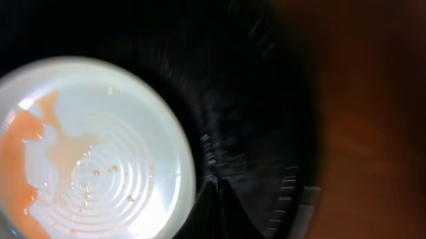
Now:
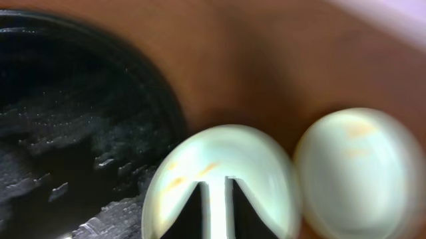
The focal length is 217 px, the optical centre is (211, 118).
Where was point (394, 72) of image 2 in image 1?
out of view
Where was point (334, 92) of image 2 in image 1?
out of view
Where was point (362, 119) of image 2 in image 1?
out of view
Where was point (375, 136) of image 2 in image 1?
out of view
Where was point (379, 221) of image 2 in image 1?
out of view
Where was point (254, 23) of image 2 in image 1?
out of view
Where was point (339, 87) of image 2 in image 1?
out of view
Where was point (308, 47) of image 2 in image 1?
out of view
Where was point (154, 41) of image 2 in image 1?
out of view
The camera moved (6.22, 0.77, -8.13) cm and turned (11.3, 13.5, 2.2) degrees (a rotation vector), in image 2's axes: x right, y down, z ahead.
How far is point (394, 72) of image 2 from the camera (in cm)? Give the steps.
In image 1: out of view, so can't triangulate
Estimated depth ≈ 37.7 cm
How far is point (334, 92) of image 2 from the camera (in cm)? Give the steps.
In image 1: out of view, so can't triangulate
Estimated depth ≈ 34.1 cm
